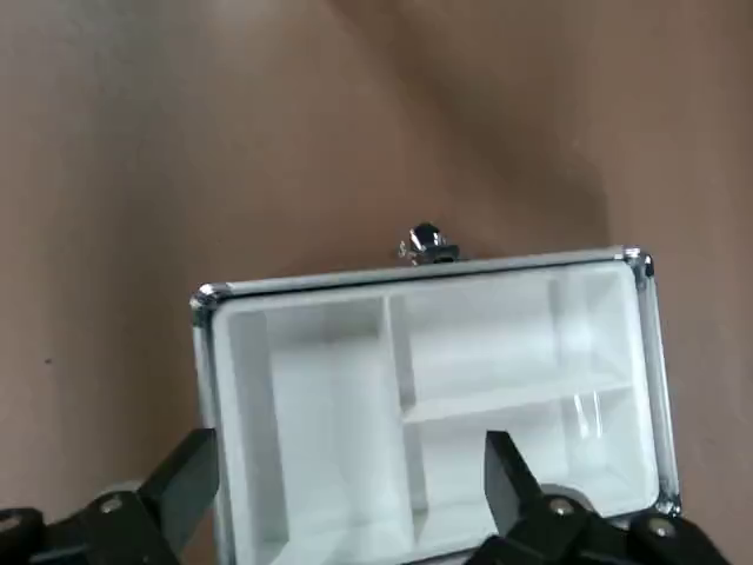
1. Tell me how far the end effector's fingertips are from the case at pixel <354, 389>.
10.8 cm.
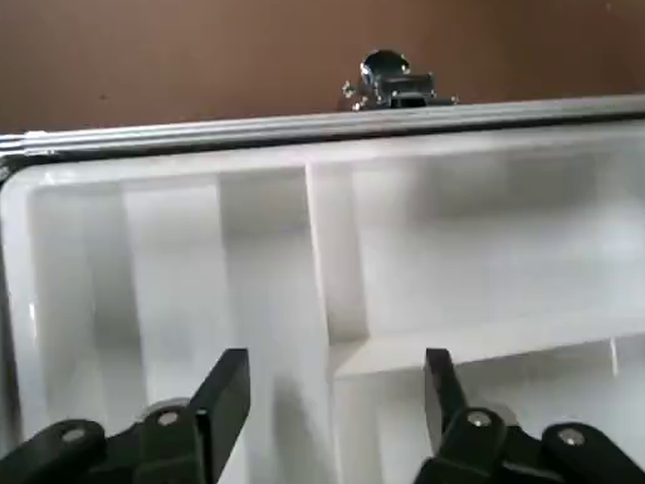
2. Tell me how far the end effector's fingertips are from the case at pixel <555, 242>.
10.2 cm.
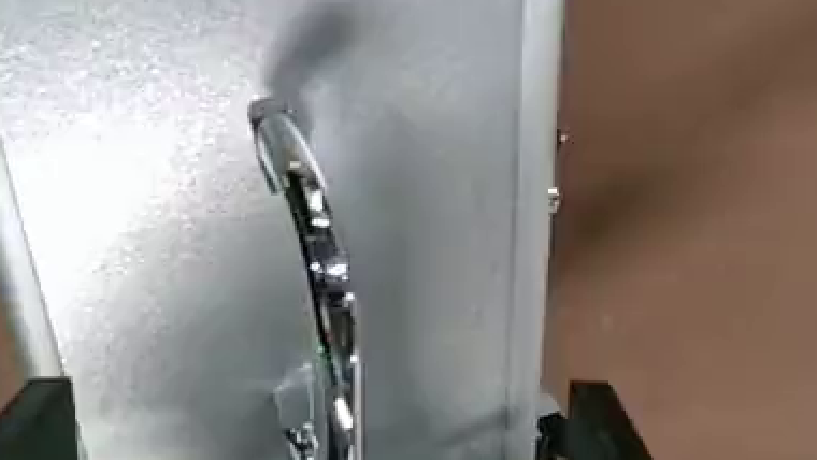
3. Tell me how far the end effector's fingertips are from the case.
8.8 cm.
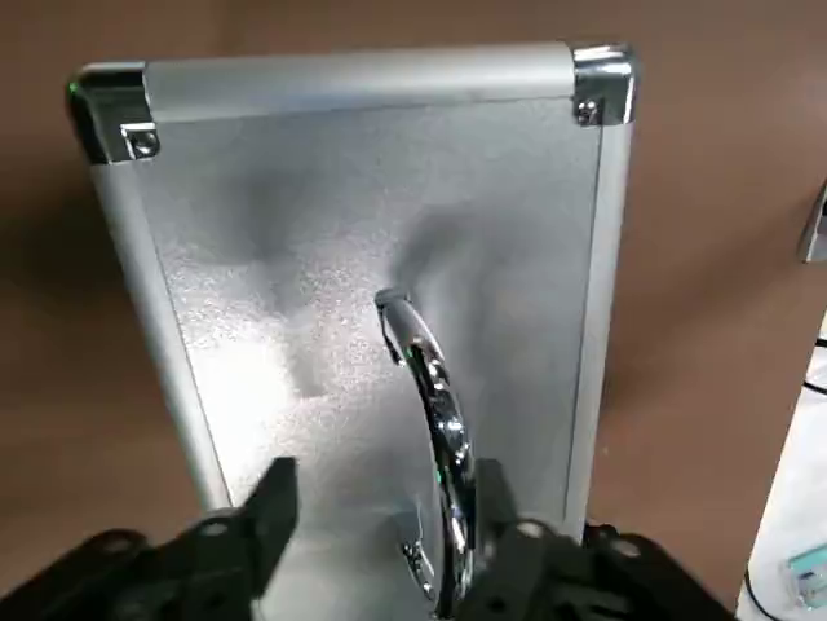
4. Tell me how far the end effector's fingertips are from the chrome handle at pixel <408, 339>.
4.9 cm.
